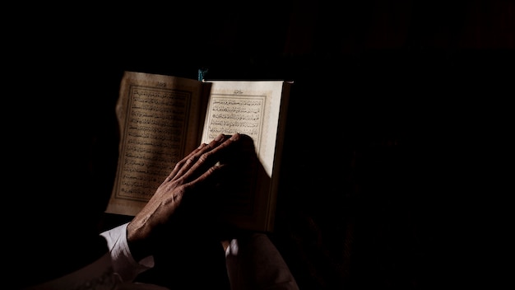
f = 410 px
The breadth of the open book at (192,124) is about 260 mm.
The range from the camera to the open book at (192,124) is 656 mm.
